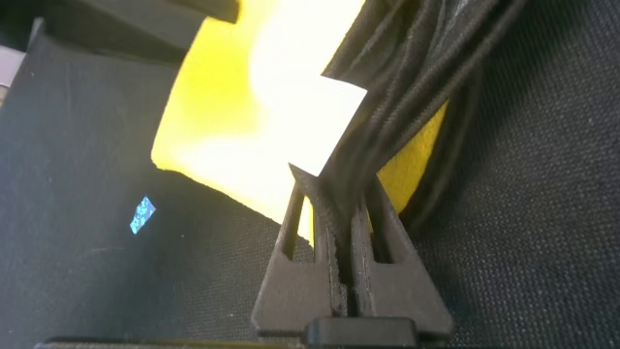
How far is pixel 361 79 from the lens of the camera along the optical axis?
0.331 ft

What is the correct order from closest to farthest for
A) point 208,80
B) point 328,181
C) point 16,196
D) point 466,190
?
point 328,181 < point 466,190 < point 208,80 < point 16,196

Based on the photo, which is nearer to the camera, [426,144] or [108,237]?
[426,144]

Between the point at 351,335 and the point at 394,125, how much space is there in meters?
0.062

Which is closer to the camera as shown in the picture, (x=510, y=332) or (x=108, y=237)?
(x=510, y=332)

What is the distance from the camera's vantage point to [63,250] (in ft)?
0.830

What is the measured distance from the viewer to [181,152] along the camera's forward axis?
16.3 centimetres

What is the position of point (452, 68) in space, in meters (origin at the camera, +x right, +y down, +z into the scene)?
(0.048, -0.036, 0.104)

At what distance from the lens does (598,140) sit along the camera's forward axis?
0.347 feet

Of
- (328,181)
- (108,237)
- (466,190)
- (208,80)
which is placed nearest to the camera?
(328,181)

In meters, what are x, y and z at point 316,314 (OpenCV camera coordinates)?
(0.002, 0.032, 0.075)

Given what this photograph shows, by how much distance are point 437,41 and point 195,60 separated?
12.2cm

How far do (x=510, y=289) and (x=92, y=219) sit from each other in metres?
0.274

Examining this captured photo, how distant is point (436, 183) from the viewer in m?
0.127

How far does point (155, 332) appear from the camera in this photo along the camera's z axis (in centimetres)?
18.5

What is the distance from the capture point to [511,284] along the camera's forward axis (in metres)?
0.108

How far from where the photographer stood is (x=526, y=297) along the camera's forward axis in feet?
0.347

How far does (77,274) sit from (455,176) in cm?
27.0

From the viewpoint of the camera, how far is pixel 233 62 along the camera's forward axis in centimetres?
16.2

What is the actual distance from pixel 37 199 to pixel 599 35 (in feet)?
1.350

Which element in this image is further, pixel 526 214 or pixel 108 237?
pixel 108 237

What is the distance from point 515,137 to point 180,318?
188 millimetres

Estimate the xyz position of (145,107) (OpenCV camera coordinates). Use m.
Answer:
(-0.125, -0.055, 0.241)
